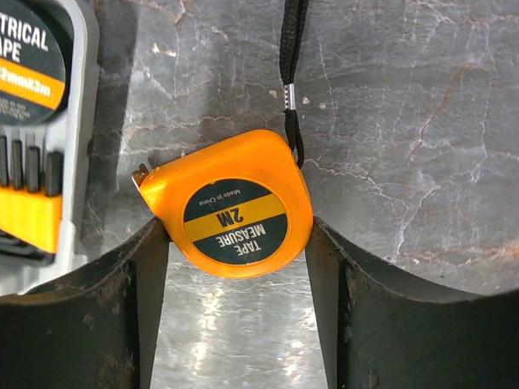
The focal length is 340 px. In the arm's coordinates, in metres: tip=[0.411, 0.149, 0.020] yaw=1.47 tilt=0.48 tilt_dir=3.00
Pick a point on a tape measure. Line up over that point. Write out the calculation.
Tape measure: at (231, 202)
Spot straight below the gripper: (237, 223)
Offset right in the image: about -0.003 m
Offset up in the image: about 0.018 m
Image right, in the arm's axes = (cos(yaw), sin(yaw)) = (cos(1.47), sin(1.47)) = (0.101, 0.995)
Image up, in the arm's axes = (-sin(yaw), cos(yaw)) = (-0.995, 0.101)
Move = offset right * image right + offset up * image up = -0.003 * (0.101, 0.995) + 0.018 * (-0.995, 0.101) = (-0.018, -0.001) m
Goal = tip + move = (0.411, 0.149) + (-0.018, -0.001) = (0.393, 0.148) m
Distance to move = sqrt((-0.018)^2 + (-0.001)^2) = 0.018 m
Already lined up (within 0.02 m)? 0.018 < 0.02, so yes
